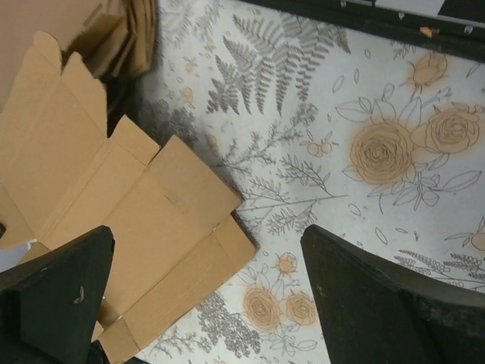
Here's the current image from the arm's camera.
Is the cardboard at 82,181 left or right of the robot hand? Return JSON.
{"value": "left"}
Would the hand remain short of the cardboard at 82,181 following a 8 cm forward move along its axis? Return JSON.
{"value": true}
